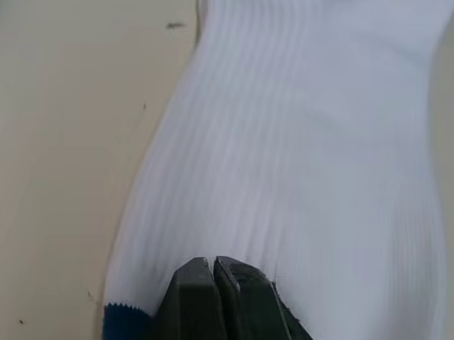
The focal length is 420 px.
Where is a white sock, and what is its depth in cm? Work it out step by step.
Pixel: (288, 163)
Opposite edges: (126, 207), (441, 223)
Apparent span = √((441 − 126)² + (223 − 207)²) = 315 px
Real span ≈ 8.7 cm
Distance from the camera = focal length × real span / apparent span = 420 × 8.7 / 315 = 11.6 cm
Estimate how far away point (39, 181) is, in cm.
12.2
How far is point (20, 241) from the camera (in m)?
0.112
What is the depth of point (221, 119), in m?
0.123
